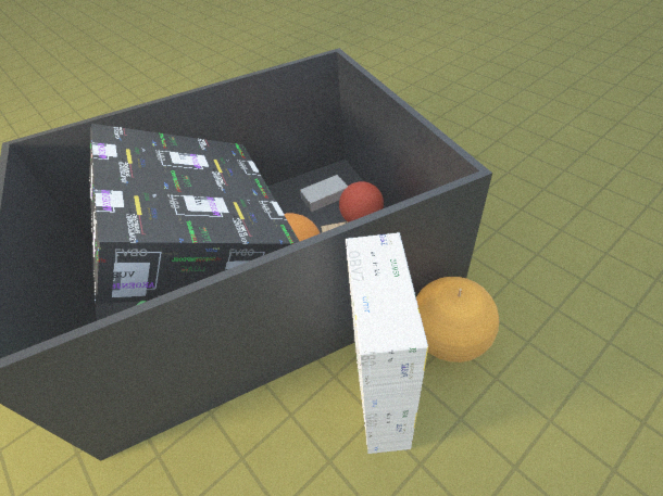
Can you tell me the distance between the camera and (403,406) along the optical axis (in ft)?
0.959

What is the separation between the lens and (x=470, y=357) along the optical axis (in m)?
0.383

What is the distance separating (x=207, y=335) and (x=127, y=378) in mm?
67

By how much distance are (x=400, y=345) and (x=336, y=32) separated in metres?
0.959

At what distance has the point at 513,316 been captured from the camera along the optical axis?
44.7 centimetres

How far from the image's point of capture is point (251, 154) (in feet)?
1.900

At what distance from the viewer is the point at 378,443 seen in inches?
13.73

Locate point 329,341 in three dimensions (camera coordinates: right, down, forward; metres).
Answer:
(-0.001, 0.094, 0.419)

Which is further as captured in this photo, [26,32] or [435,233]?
[26,32]

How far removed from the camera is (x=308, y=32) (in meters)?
1.015

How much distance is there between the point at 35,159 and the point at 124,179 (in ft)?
0.581

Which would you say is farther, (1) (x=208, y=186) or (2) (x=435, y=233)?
(1) (x=208, y=186)

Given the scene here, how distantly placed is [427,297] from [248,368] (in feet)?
0.590

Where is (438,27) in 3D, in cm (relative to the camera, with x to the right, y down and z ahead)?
(25.0, -51.4, 96.6)

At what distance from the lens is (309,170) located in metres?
0.641

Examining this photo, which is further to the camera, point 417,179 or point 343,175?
point 343,175

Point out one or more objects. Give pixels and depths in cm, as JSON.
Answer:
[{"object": "ball", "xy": [360, 201], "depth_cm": 50.1}, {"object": "box", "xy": [174, 212], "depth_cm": 35.9}, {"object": "block", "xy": [323, 192], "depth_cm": 57.9}]

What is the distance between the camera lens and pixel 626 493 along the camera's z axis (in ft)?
1.087
